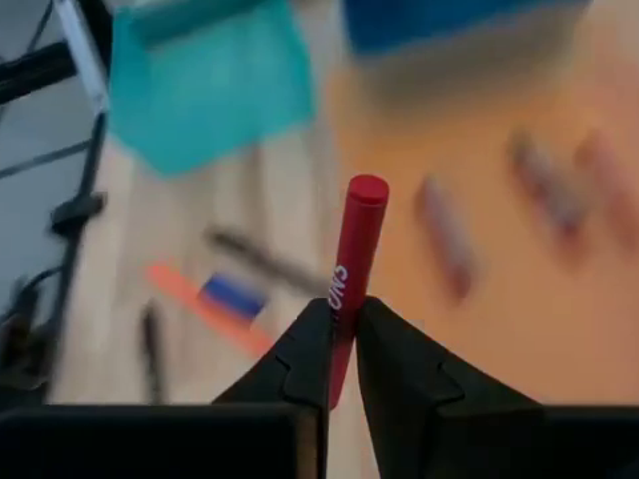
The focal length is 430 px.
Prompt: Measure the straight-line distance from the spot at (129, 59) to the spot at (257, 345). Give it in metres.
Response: Roughly 0.348 metres in a straight line.

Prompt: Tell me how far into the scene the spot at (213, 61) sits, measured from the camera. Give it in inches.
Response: That's 19.4 inches.

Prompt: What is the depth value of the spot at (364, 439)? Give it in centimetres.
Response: Close to 23.9 centimetres.

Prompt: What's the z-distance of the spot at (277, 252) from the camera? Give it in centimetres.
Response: The depth is 32.4 centimetres.

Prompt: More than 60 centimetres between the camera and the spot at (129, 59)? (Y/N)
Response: N

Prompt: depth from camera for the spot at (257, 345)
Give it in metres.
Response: 0.287 metres, roughly.

